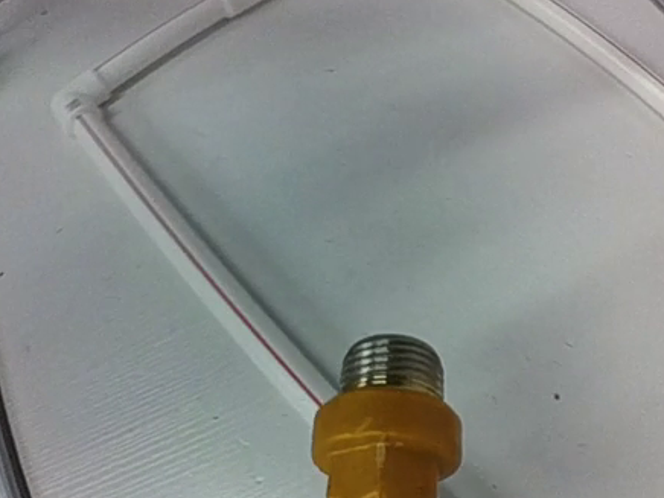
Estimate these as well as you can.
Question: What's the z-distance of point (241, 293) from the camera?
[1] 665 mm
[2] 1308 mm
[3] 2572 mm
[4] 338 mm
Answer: [4]

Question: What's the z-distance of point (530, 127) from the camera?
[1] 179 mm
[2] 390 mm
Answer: [2]

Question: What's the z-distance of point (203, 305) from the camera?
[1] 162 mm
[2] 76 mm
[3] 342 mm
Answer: [3]

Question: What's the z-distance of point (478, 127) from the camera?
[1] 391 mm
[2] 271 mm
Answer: [1]

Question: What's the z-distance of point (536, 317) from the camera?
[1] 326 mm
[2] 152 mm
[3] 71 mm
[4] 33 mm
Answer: [1]

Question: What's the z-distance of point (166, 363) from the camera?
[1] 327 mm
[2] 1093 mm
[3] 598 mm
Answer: [1]

